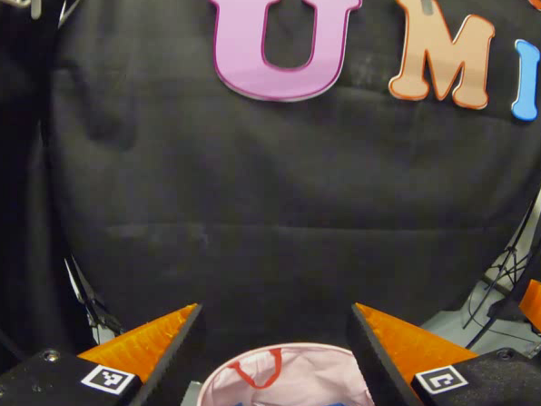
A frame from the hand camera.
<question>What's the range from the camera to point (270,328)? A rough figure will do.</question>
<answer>31in</answer>
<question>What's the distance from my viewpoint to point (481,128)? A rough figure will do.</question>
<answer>24in</answer>
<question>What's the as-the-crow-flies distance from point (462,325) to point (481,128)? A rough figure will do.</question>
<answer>45in</answer>
